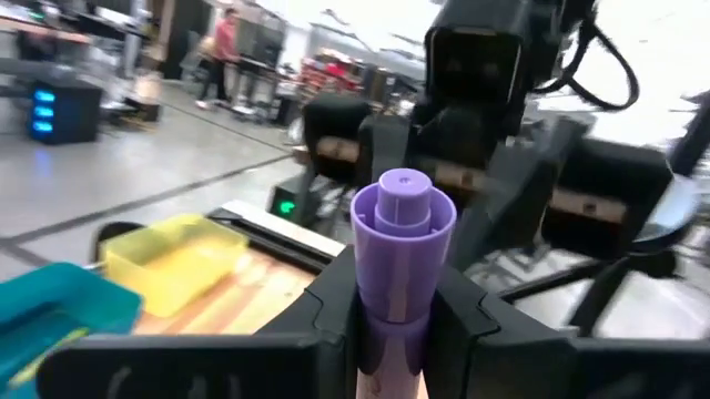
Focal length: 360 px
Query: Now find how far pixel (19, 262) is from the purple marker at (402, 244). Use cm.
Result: roughly 225 cm
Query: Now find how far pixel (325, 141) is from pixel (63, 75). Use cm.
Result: roughly 413 cm
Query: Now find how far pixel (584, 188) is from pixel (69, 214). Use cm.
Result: roughly 268 cm
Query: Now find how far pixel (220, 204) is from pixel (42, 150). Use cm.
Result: roughly 142 cm
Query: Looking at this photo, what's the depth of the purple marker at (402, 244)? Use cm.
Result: Roughly 6 cm from the viewpoint.
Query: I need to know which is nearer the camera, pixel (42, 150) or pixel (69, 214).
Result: The nearer one is pixel (69, 214).
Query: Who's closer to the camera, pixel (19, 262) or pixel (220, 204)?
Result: Should be pixel (19, 262).
